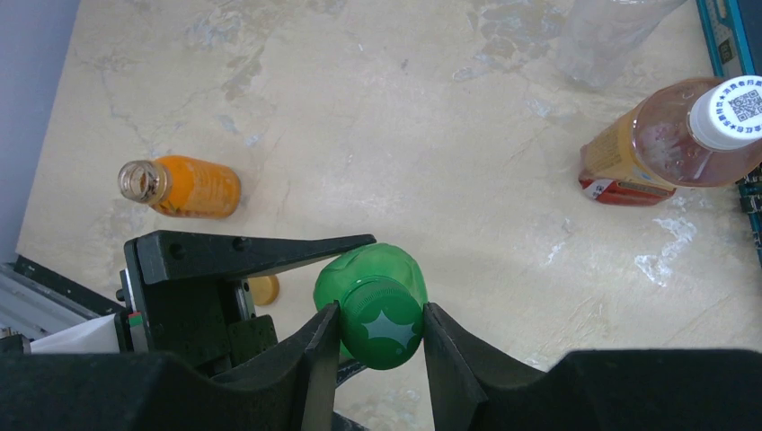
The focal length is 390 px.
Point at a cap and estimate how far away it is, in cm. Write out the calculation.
Pixel: (726, 112)
Opposite edges: (725, 82), (725, 150)
Apparent size = 150 − 82 = 68 px
Real size ≈ 3.1 cm
Distance from the camera = focal length × real size ÷ apparent size = 390 × 3.1 ÷ 68 = 17.8 cm
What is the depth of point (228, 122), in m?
0.456
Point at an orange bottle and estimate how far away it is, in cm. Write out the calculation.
Pixel: (189, 188)
Opposite edges: (119, 183), (240, 189)
Apparent size = √((240 − 119)² + (189 − 183)²) = 121 px
Real size ≈ 11.9 cm
Distance from the camera = focal length × real size ÷ apparent size = 390 × 11.9 ÷ 121 = 38.4 cm
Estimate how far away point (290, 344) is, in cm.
9.8
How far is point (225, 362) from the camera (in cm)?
19.9
